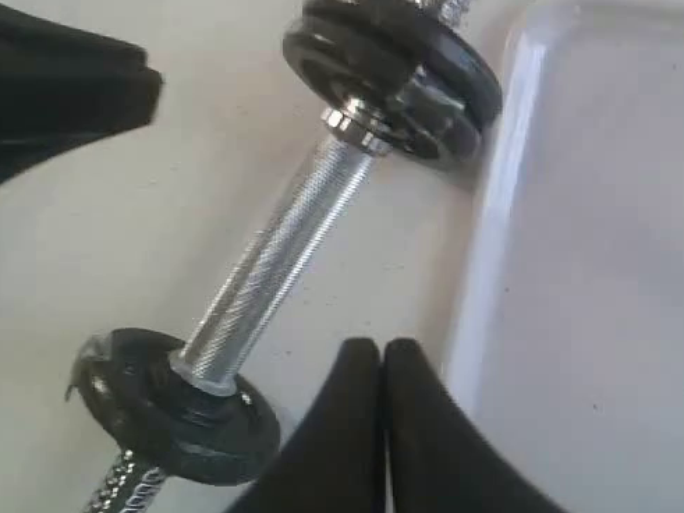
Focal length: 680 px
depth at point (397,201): 337 millimeters
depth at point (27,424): 373 millimeters
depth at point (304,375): 343 millimeters
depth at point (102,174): 375 millimeters
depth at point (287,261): 259 millimeters
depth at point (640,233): 312 millimeters
